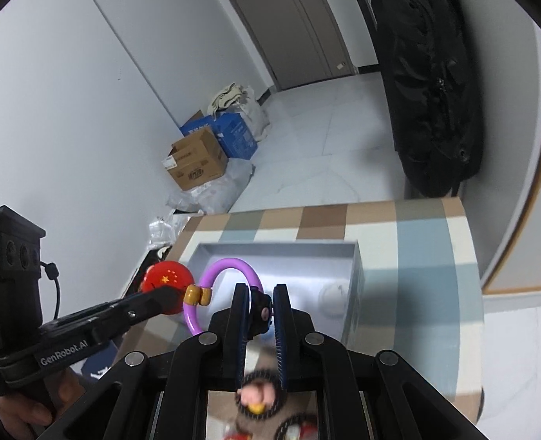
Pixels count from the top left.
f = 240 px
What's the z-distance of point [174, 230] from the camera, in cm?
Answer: 108 cm.
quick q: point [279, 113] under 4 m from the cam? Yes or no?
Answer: Yes.
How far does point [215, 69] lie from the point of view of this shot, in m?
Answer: 1.57 m.
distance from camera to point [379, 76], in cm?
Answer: 174 cm.
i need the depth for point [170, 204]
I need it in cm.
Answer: 121 cm.
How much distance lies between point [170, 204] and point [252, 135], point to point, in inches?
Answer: 27 in.
